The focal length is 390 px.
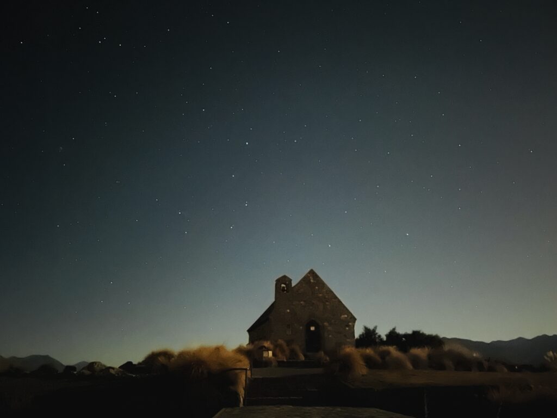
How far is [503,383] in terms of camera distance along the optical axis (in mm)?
11078

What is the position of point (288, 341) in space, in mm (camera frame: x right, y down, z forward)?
(668, 9289, 27047)

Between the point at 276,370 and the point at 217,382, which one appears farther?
the point at 276,370

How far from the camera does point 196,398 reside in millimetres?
10281

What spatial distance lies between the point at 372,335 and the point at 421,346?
455 cm

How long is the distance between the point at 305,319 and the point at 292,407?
82.4ft

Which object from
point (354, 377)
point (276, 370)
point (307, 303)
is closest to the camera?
point (354, 377)

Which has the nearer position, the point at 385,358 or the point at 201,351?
the point at 201,351

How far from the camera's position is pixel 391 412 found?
3.21 metres

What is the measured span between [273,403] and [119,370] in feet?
20.7

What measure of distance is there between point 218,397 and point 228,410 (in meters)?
7.59

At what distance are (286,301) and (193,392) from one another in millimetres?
18410

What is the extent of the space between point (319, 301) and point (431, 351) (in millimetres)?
9291

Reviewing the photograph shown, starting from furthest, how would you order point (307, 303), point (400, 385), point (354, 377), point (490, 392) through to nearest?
point (307, 303), point (354, 377), point (400, 385), point (490, 392)

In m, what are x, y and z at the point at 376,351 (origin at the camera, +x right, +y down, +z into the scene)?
(5.43, 7.90, 21.34)

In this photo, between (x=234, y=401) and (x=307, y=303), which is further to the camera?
(x=307, y=303)

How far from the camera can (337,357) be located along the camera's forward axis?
15008 mm

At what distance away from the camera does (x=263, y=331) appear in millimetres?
28156

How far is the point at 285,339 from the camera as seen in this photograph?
27188 millimetres

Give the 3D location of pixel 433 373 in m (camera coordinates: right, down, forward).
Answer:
(6.38, 6.79, 15.91)

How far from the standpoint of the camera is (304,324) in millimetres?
27969

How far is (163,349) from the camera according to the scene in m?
16.5

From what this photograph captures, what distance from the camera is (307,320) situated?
28.0 metres
